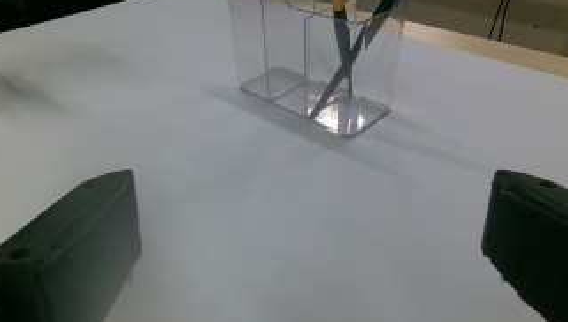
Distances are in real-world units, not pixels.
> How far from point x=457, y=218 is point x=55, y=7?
127.9 centimetres
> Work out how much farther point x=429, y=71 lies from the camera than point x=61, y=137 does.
5.9 centimetres
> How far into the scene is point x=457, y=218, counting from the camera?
21.7 centimetres
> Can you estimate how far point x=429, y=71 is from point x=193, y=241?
26.8 centimetres
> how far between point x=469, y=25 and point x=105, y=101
141.2 centimetres
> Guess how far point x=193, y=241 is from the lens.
21.1 centimetres
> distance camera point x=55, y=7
111.5 centimetres
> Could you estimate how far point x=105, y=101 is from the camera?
34.3 centimetres
